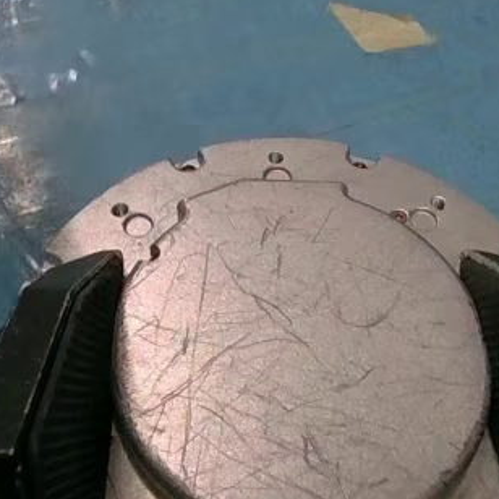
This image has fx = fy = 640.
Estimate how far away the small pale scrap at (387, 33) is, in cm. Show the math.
True size ≈ 3.0 cm
Endpoints: (342, 25), (434, 42)
Apparent size = √((434 - 342)² + (42 - 25)²) = 94 px
Distance = focal length × true size / apparent size = 640 × 3.0 / 94 = 20.4 cm
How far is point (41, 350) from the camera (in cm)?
7.2
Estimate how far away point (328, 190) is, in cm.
10.6
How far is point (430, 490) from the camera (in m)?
0.07
